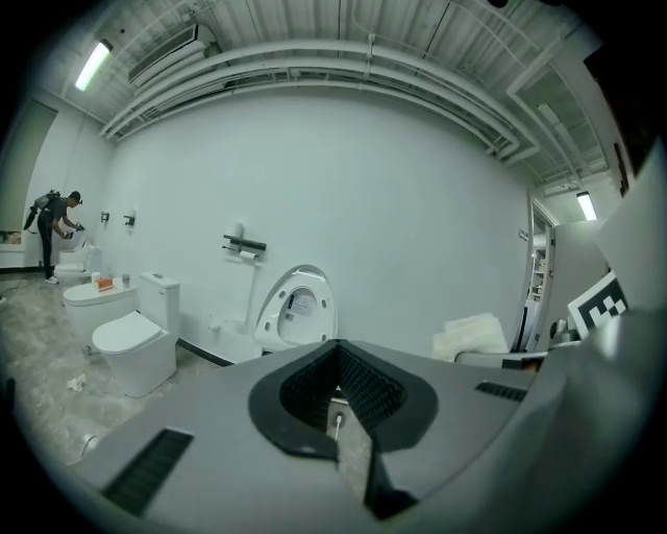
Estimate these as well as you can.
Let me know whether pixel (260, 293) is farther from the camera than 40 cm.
yes
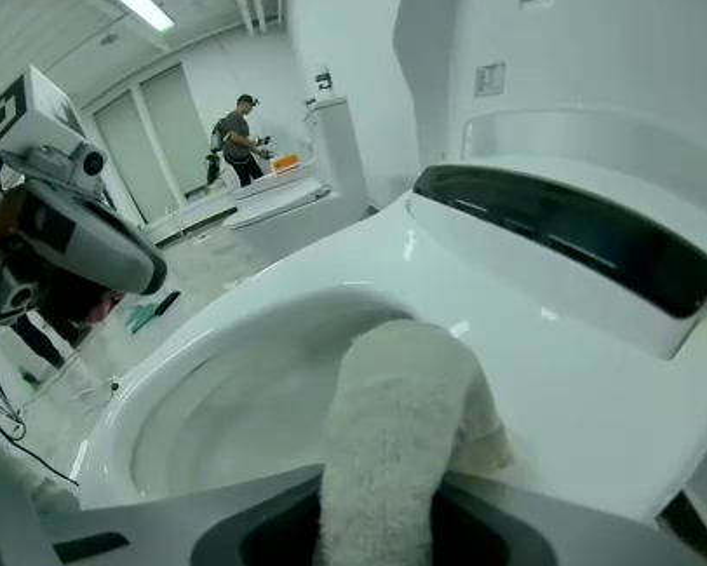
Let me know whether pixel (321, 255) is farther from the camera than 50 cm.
no
